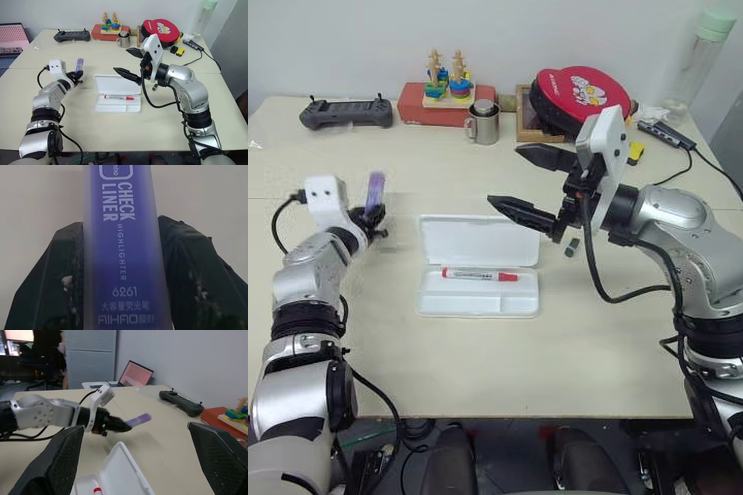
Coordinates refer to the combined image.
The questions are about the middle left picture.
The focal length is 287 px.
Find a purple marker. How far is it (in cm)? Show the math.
Location: (120, 219)
Endpoints: (83, 225), (157, 224)
Size in the image = sqrt((157 - 83)^2 + (225 - 224)^2) = 74 px
Actual size ≈ 2.3 cm
Depth = focal length * actual size / size in the image = 287 * 2.3 / 74 = 8.9 cm
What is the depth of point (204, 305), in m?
0.062
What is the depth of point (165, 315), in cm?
7.8
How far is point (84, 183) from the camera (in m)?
0.105
